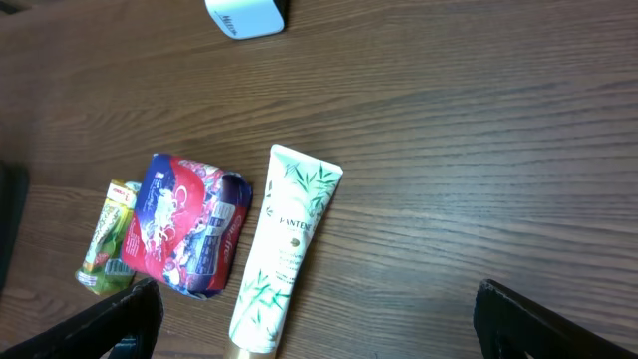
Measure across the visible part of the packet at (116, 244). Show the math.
Actual span ≈ 13.8 cm
Opposite edges: (97, 294), (139, 184)
Span in pixels = √((139 - 97)² + (294 - 184)²) = 118 px
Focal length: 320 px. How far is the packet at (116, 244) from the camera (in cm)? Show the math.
Depth = focal length × actual span / span in pixels = 320 × 13.8 / 118 = 37.4 cm
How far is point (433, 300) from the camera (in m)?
0.278
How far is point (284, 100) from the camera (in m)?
0.383
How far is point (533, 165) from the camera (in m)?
0.271
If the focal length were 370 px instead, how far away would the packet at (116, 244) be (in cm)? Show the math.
Depth = focal length × actual span / span in pixels = 370 × 13.8 / 118 = 43.3 cm
